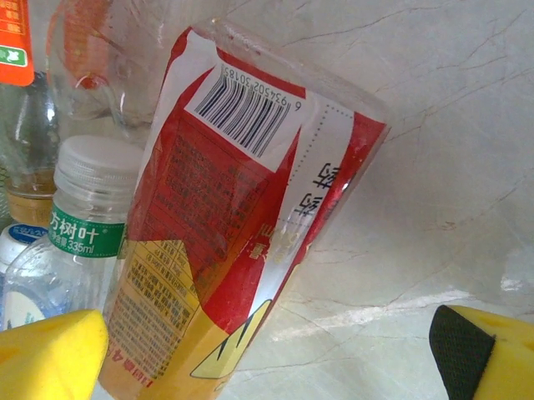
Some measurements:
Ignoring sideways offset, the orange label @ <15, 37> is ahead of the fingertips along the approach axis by 7.4 cm.
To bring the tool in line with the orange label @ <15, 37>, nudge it left.
